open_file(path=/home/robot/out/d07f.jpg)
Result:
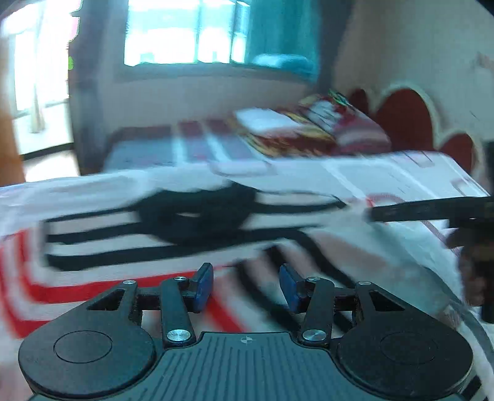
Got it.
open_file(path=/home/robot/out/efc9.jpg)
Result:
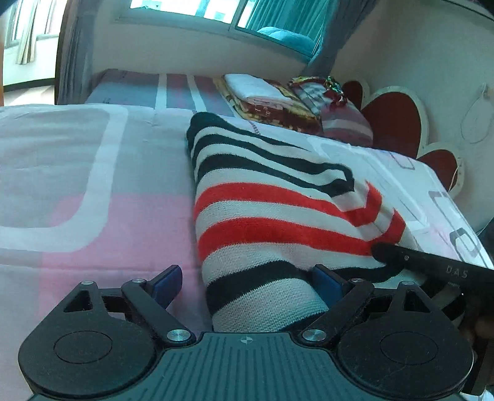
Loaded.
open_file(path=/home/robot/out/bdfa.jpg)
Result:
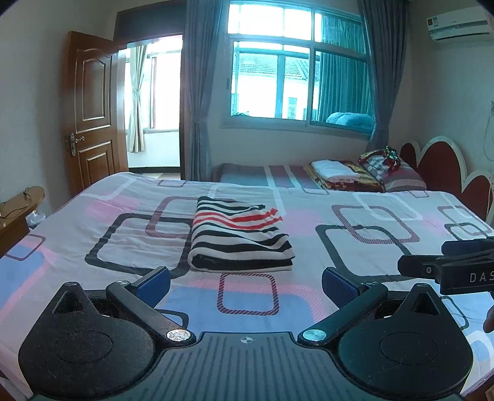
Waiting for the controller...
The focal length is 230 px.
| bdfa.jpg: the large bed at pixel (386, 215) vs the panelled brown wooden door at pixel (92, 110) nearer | The large bed. |
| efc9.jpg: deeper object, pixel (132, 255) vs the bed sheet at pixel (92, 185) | The bed sheet at pixel (92, 185). |
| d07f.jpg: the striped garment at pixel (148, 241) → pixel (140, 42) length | 177.0 cm. |
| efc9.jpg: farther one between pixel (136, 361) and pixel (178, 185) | Pixel (178, 185). |
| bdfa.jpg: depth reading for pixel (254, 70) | 210.4 cm. |
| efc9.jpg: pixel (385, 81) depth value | 153.6 cm. |
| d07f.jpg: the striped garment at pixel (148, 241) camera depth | 20.4 cm. |
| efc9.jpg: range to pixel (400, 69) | 137.1 cm. |
